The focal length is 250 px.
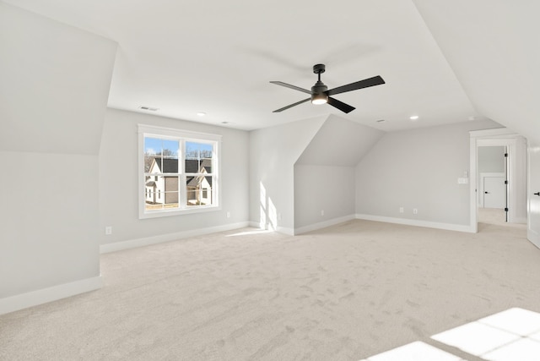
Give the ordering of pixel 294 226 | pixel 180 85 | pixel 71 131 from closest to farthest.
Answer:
pixel 71 131
pixel 180 85
pixel 294 226

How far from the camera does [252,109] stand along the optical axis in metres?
4.35

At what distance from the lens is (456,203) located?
5.62m

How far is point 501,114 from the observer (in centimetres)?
357

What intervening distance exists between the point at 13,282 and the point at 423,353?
11.8 feet

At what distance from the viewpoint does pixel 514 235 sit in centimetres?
502

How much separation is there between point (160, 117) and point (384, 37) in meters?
4.06

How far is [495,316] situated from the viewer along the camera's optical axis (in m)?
2.17

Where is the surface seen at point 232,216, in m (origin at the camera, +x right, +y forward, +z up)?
(-0.91, 5.98, -0.88)

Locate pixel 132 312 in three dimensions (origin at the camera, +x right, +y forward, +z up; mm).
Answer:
(-1275, 2285, -1216)

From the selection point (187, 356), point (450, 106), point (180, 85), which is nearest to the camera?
point (187, 356)

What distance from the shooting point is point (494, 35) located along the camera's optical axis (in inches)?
63.8

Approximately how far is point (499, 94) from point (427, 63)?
87 centimetres

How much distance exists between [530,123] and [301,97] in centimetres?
282

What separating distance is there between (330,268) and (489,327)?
1646 millimetres

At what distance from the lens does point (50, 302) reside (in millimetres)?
2496

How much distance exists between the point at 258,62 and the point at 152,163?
10.5 ft

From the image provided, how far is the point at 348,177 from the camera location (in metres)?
7.03

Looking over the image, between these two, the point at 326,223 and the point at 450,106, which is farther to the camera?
the point at 326,223

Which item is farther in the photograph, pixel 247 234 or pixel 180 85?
pixel 247 234

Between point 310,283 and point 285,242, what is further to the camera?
point 285,242

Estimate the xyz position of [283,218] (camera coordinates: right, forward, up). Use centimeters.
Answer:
(29, 555, -85)

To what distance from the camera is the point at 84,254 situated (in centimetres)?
274
